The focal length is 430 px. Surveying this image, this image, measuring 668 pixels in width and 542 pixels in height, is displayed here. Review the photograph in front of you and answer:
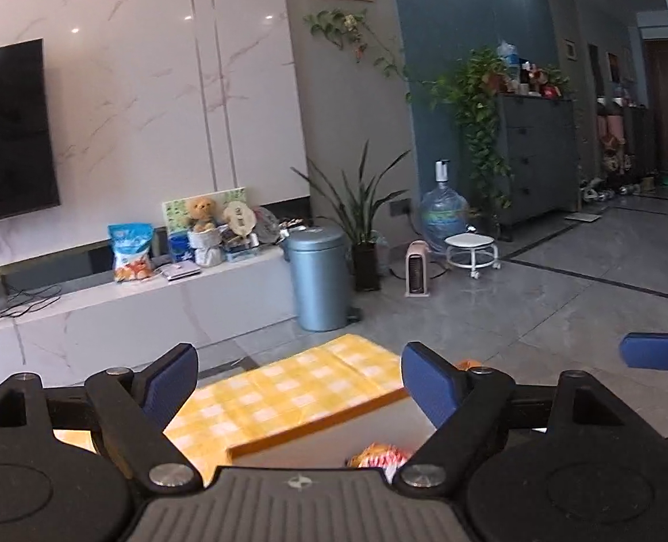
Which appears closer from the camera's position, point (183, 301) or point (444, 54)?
point (183, 301)

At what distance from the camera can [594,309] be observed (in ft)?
5.259

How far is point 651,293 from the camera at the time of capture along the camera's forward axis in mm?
1652

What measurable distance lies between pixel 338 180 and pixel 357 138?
27.1 cm

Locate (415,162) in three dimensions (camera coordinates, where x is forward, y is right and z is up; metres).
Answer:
(2.468, 0.492, 0.643)

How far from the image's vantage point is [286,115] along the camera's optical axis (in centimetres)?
197.3

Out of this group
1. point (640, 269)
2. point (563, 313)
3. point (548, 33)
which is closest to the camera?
point (563, 313)

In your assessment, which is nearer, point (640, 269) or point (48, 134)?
point (48, 134)

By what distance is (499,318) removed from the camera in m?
1.689

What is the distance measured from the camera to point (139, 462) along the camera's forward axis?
0.201ft

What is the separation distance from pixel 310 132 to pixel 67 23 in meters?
1.293

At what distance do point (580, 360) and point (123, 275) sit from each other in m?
1.796

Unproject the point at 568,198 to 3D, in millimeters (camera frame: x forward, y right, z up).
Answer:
(3058, 1912, 553)

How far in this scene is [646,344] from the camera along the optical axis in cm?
17.6

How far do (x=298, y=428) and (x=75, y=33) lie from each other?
5.924ft

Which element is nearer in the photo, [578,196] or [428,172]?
[428,172]

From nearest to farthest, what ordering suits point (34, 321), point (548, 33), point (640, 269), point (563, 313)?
point (34, 321)
point (563, 313)
point (640, 269)
point (548, 33)

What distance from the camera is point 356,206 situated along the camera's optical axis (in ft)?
6.734

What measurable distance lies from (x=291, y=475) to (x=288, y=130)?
2.070 m

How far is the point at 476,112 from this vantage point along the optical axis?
96.28 inches

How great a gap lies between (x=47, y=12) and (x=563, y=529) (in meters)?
2.021

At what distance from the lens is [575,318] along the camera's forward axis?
156.2 centimetres

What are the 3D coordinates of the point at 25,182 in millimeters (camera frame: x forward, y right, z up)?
(1309, -1181, 331)
